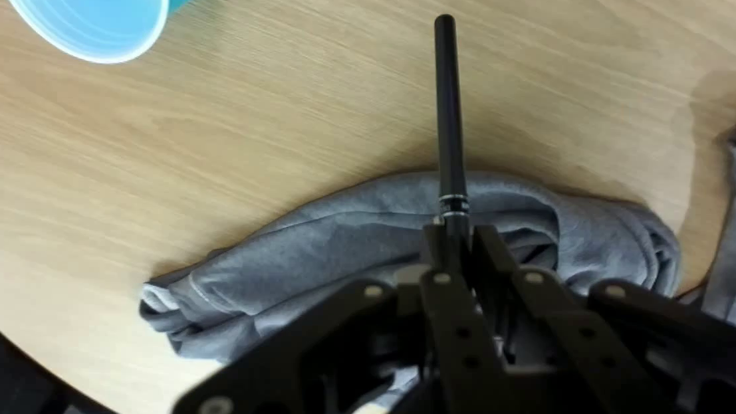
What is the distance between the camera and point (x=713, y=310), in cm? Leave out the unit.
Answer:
46
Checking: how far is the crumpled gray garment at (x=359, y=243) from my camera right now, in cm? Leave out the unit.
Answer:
47
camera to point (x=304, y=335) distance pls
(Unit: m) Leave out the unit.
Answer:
0.10
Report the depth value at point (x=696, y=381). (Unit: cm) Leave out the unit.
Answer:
10
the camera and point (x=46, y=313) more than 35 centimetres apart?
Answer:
Yes.
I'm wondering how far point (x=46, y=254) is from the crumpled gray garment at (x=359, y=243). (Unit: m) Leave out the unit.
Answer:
0.36
